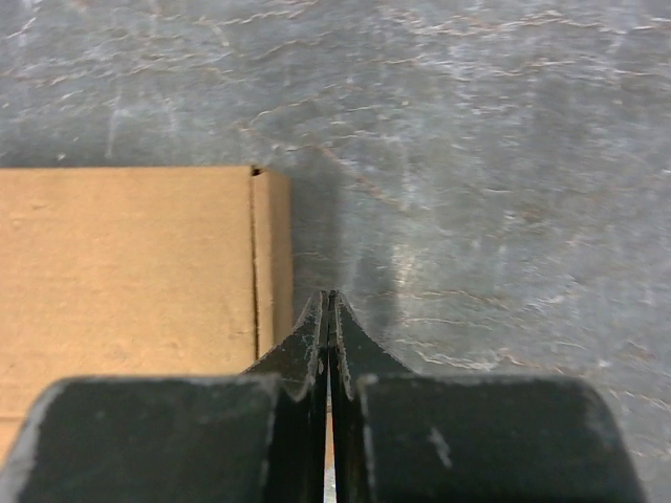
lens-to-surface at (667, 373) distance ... 18.7 centimetres
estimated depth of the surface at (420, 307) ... 18.9 centimetres
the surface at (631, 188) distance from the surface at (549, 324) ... 7.0 centimetres
